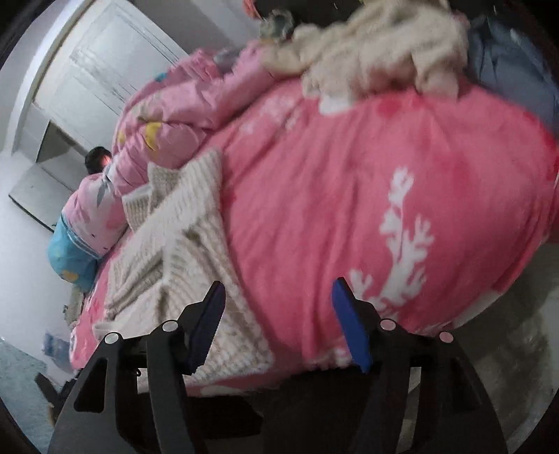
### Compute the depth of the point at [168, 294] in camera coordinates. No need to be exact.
26 centimetres

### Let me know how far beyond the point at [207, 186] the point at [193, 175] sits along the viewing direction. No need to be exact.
5 centimetres

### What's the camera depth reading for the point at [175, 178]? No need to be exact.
43 centimetres

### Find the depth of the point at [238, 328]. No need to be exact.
17 centimetres

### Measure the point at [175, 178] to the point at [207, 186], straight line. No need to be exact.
16 centimetres

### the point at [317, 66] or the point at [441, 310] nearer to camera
the point at [441, 310]

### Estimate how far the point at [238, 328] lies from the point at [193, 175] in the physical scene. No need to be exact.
30 centimetres

